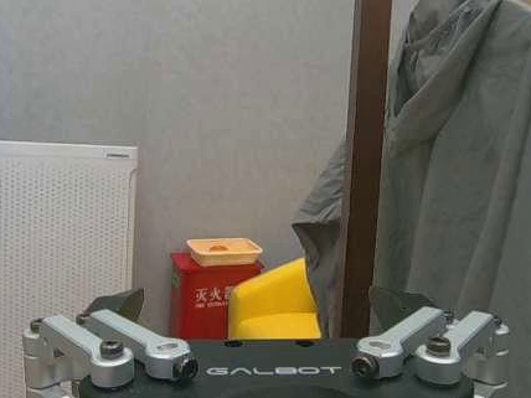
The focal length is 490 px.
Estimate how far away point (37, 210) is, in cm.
152.3
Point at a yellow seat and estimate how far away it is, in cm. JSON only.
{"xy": [273, 305], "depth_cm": 187.1}
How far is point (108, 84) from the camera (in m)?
1.923
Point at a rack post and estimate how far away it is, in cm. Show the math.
Pixel: (356, 283)
Endpoints: (349, 107), (384, 109)
Apparent span = √((384 - 349)² + (109 - 107)²) = 35 px
Actual span ≈ 4.9 cm
Distance from the camera = focal length × actual span / apparent span = 490 × 4.9 / 35 = 68.6 cm
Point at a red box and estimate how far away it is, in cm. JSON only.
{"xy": [199, 289], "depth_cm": 184.9}
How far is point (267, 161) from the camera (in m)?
2.176
